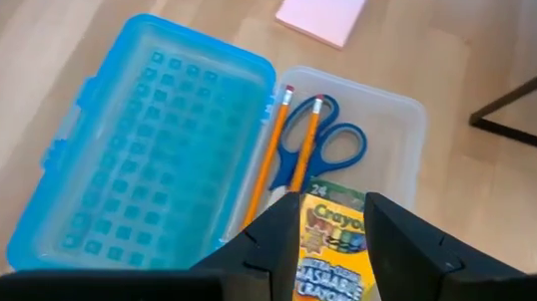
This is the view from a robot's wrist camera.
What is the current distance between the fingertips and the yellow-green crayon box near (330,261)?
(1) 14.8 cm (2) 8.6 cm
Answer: 1
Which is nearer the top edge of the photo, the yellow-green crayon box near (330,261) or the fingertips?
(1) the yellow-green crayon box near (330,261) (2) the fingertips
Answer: 2
